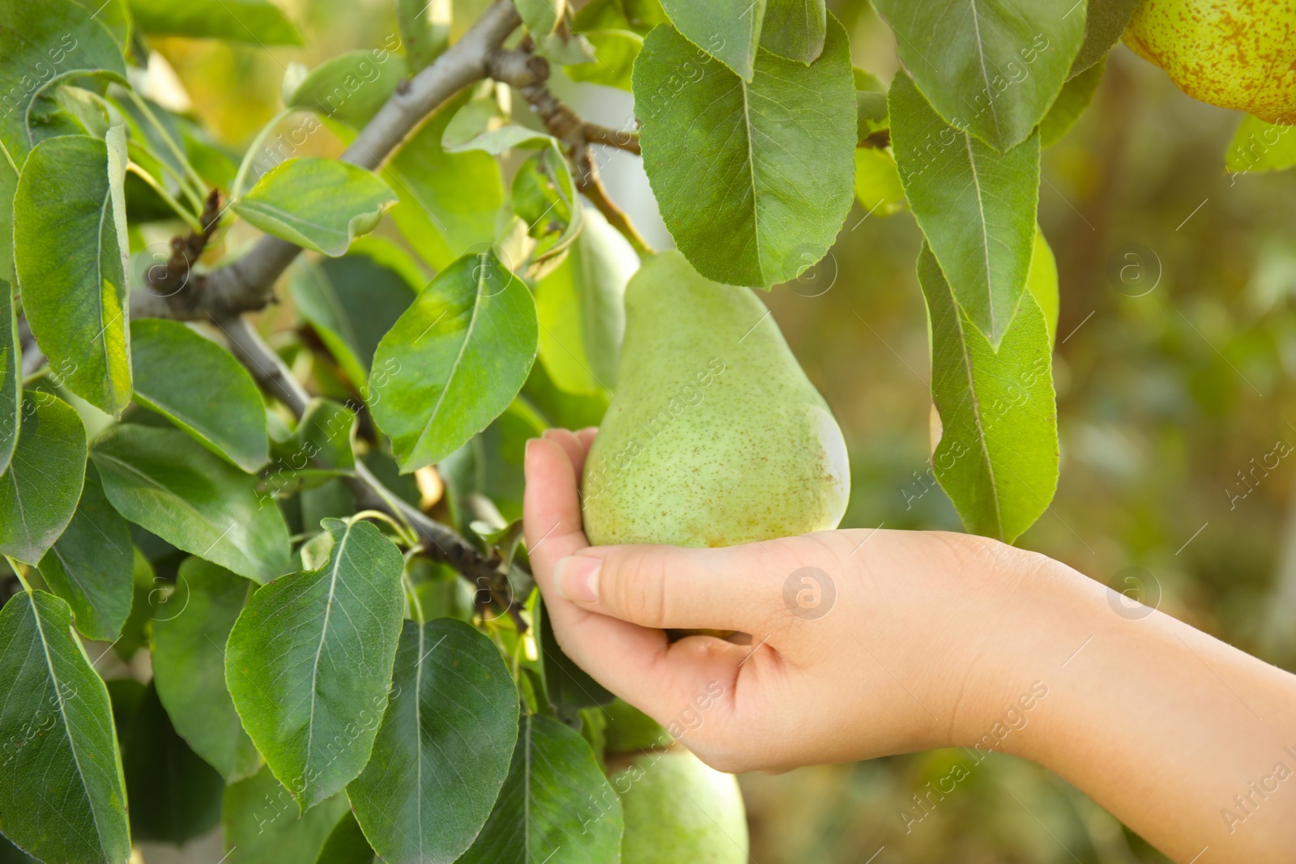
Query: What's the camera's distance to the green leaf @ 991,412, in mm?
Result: 314 millimeters from the camera.
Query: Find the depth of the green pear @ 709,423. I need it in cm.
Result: 33.1 centimeters or so.
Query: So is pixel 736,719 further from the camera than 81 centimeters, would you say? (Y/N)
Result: N.
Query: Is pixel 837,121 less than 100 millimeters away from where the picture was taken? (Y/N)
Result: N.
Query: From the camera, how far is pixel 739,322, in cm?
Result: Depth: 35.9 centimeters.
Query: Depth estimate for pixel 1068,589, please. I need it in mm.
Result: Estimated at 319 millimeters.
